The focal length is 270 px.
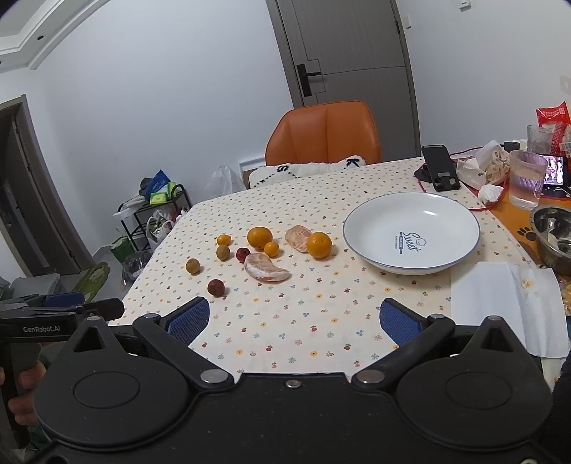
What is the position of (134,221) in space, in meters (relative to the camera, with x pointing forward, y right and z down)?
(2.173, -1.485, -0.138)

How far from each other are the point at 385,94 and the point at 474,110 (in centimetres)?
80.8

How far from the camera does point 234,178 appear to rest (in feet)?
6.034

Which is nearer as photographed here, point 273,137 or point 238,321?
point 238,321

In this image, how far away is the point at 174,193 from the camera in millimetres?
1916

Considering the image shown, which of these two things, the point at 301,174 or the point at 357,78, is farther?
the point at 357,78

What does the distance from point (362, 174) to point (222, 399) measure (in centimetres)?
66.9

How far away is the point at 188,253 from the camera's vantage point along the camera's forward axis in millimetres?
521

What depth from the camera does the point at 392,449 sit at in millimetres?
34

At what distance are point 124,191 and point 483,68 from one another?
8.947ft

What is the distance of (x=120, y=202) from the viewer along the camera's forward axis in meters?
2.123

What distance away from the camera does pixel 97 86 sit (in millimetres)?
1527

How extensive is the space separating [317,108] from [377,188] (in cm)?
60.6

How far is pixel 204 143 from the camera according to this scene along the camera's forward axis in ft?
6.111

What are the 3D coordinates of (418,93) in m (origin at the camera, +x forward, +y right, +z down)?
(1.529, 0.873, -0.999)

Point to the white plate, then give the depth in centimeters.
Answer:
[363,228], 41.8 centimeters

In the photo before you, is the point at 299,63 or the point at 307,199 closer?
the point at 307,199

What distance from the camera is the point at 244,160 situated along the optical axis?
193.6cm
